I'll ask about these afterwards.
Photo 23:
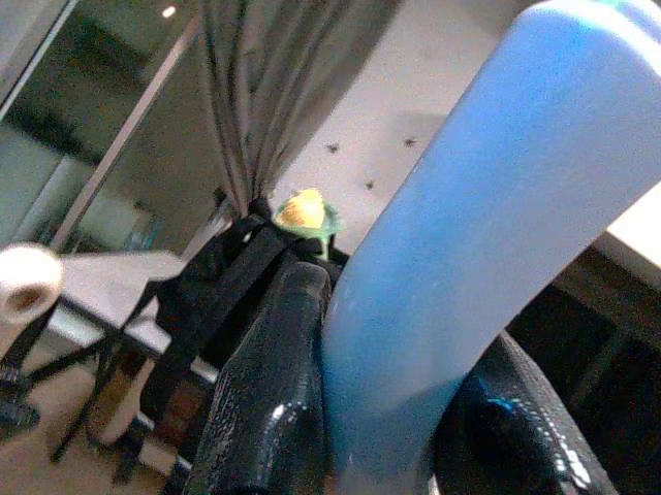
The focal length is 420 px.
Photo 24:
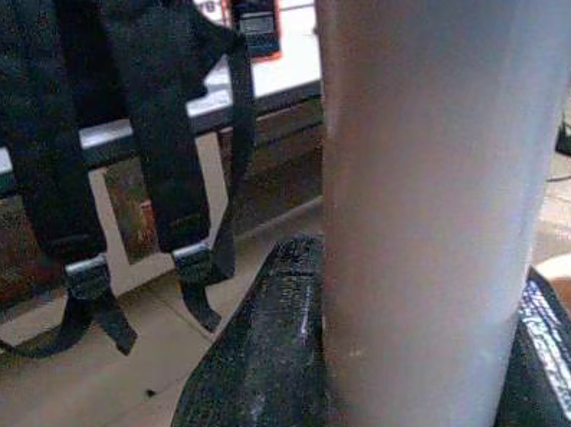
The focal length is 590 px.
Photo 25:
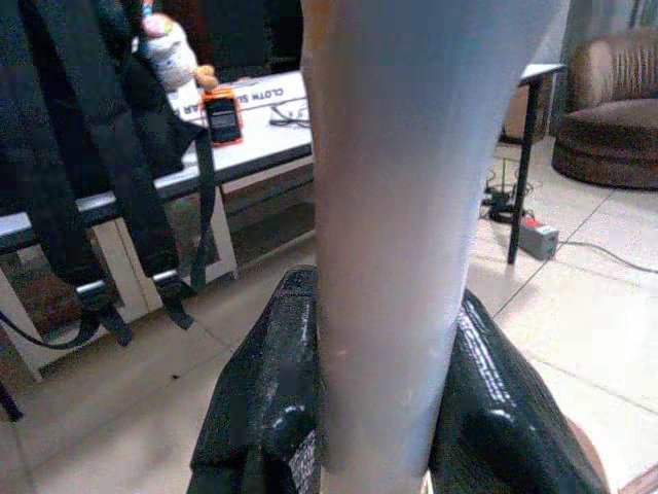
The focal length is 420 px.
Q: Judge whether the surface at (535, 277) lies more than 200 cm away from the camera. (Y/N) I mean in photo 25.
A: N
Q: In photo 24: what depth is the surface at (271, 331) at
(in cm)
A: 6.6 cm
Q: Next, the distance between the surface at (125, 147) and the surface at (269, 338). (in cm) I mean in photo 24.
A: 43.4 cm
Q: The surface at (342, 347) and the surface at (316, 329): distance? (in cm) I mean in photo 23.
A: 0.7 cm
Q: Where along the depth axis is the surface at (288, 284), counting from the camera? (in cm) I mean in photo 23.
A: 8.1 cm
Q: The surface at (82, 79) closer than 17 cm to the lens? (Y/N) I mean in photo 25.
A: N
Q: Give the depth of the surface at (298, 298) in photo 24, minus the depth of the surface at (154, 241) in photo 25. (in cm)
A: -39.6 cm
